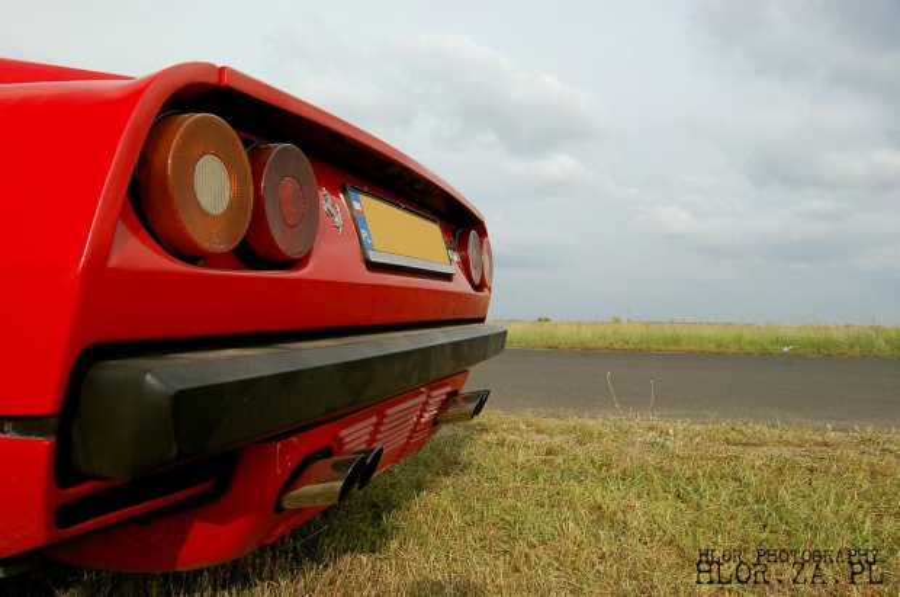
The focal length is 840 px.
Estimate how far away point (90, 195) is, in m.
1.094
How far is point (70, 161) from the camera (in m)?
1.113
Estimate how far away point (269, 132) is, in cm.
144.2
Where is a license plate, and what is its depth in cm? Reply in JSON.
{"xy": [398, 234], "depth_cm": 181.7}
